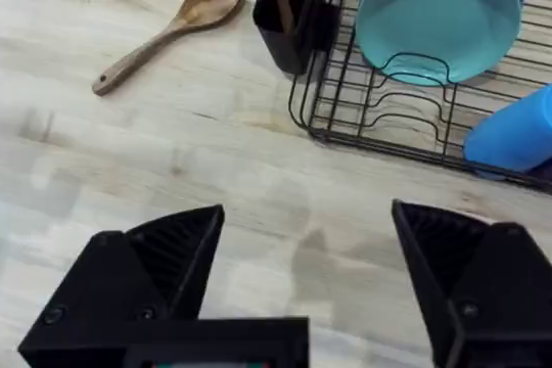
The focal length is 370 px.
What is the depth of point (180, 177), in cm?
50.4
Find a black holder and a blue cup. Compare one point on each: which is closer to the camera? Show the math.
Black holder: pixel (293, 37), depth ~ 39.5 cm
Blue cup: pixel (529, 129), depth ~ 34.4 cm
Depths: 34.4 < 39.5
Closer: blue cup
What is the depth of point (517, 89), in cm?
50.3
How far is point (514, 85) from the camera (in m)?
0.504
